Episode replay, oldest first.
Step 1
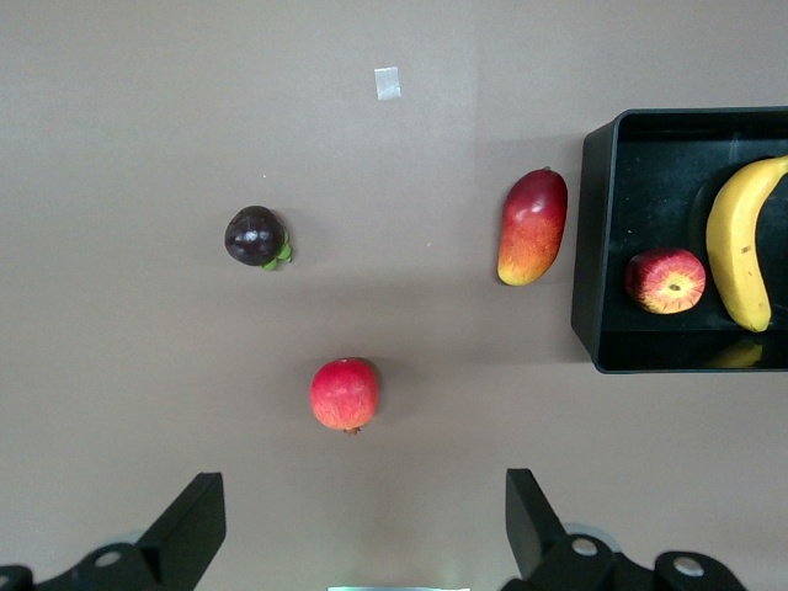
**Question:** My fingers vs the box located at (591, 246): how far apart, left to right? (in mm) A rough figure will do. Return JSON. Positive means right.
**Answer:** {"right_mm": 200}

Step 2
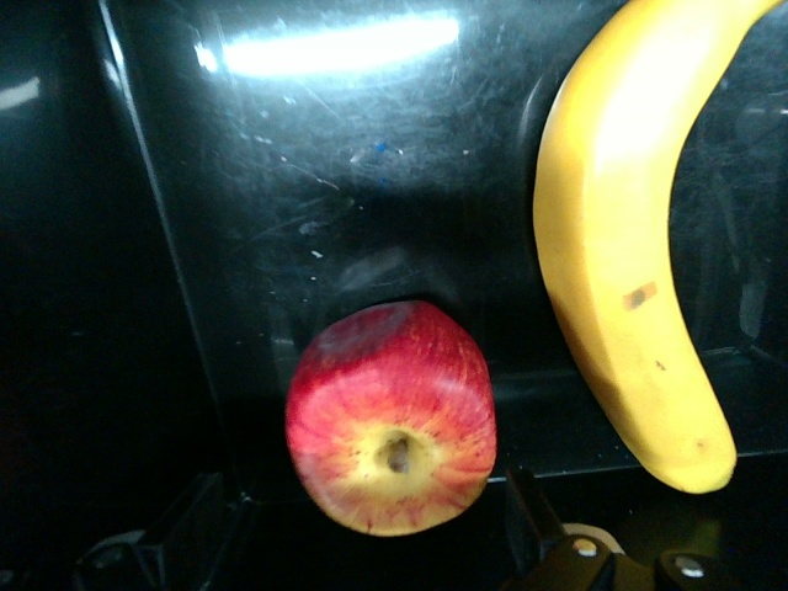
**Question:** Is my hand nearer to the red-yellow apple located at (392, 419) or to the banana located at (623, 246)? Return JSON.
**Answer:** {"result": "red-yellow apple"}

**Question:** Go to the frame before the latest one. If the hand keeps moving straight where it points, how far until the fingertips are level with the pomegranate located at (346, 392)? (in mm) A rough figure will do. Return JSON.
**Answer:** {"result_mm": 339}

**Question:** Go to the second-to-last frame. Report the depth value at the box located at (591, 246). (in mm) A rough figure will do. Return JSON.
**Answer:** {"result_mm": 467}

